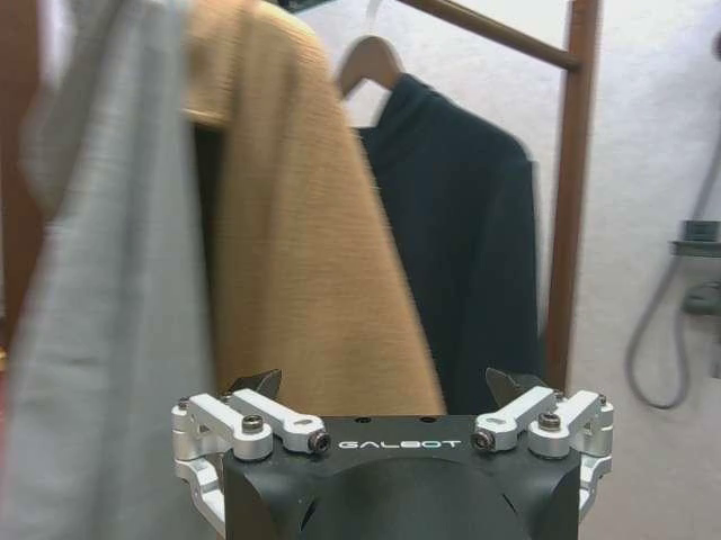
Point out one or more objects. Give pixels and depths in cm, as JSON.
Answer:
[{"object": "garment", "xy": [473, 260], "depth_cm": 56.0}]

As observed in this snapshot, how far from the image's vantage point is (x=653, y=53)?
1341 millimetres

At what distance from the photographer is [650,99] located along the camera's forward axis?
4.435 feet

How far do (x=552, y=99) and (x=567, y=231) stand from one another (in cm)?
91.6

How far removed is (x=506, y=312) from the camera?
53.3 centimetres

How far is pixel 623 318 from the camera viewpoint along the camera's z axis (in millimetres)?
1422

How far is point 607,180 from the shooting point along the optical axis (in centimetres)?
142.8

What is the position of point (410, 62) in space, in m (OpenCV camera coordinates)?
(0.194, -0.871, 1.795)

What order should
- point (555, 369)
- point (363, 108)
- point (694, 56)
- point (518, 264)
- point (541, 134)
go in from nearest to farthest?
point (518, 264) → point (555, 369) → point (694, 56) → point (541, 134) → point (363, 108)

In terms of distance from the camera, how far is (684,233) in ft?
4.02

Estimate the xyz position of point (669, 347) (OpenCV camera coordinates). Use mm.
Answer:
(944, 218, 1353)

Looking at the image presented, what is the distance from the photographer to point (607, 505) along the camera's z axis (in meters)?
1.47

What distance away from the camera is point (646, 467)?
1.41m

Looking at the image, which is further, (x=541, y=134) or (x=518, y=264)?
(x=541, y=134)

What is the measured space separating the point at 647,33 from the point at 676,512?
148.4cm

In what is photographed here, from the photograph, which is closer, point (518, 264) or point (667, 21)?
point (518, 264)

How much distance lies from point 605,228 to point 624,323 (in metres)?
0.31

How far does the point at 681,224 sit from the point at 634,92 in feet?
1.48
